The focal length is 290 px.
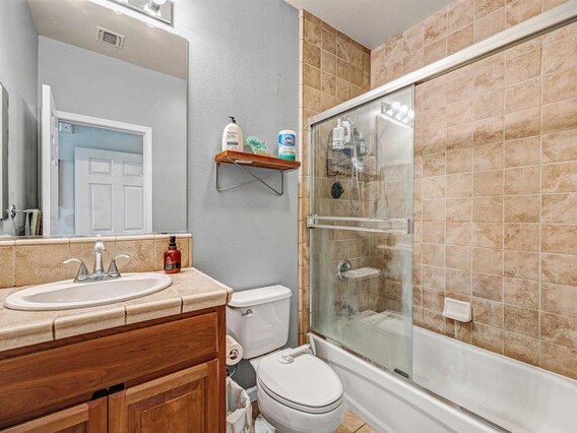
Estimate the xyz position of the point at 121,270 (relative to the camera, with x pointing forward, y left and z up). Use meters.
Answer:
(1.34, 0.76, -0.25)

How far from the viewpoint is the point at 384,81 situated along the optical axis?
7.69 ft

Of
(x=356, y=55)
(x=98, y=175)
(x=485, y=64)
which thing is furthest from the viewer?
(x=356, y=55)

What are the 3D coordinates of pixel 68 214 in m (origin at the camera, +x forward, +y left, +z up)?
(1.26, 0.94, 0.01)

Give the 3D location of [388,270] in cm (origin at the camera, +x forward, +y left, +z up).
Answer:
(161, -55, -30)

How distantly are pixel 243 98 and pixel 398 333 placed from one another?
157cm

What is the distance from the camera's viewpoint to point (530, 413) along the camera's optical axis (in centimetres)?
149

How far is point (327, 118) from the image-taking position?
6.20 ft

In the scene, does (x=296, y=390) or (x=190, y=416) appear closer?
(x=190, y=416)

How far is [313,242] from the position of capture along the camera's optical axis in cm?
206

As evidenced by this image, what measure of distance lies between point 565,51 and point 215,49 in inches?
71.0

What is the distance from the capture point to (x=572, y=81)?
1429mm

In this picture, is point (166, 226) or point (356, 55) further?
point (356, 55)

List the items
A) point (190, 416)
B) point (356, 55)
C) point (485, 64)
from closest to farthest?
point (190, 416) → point (485, 64) → point (356, 55)

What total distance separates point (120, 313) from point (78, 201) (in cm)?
69

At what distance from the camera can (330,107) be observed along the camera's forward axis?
2165 millimetres

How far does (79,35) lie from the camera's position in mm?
1280

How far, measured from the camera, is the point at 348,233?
1840 millimetres

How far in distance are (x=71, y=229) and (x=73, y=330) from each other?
64 centimetres

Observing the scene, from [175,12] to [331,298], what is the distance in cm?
189

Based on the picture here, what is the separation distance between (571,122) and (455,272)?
992 mm

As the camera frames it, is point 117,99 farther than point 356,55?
No

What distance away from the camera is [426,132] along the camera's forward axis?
204 cm
